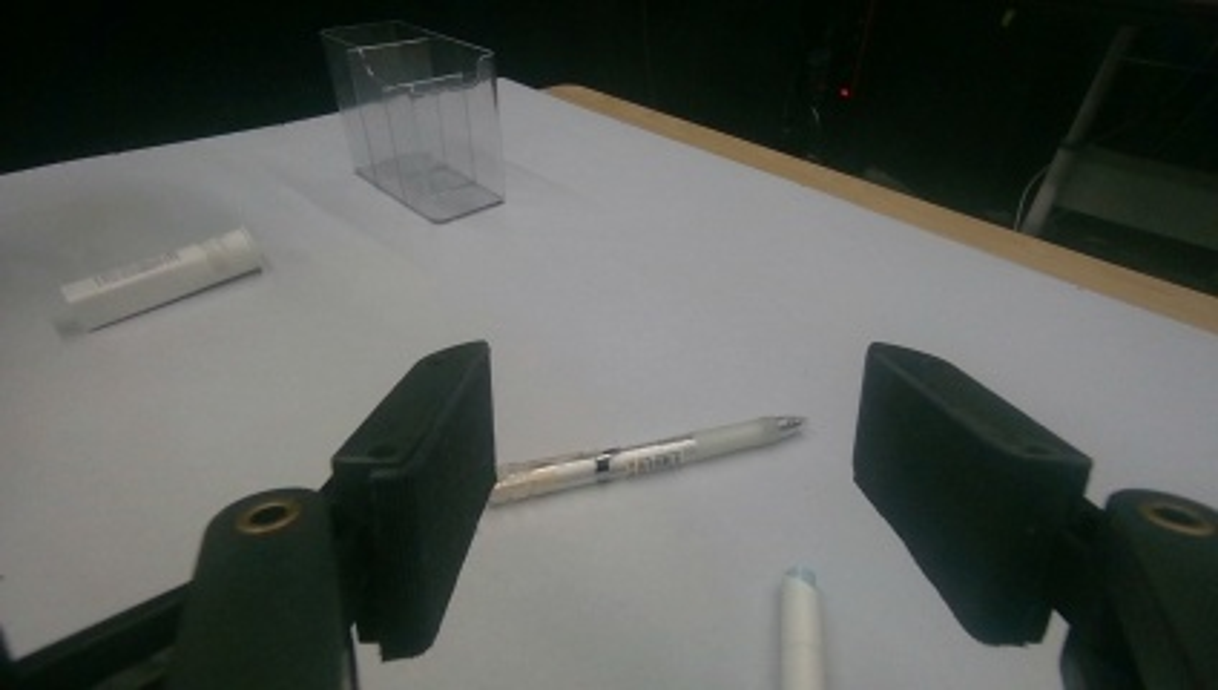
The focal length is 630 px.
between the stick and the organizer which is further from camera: the organizer
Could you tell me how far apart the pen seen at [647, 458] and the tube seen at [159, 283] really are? 0.278 m
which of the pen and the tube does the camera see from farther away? the tube
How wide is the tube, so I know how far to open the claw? 0.024 m
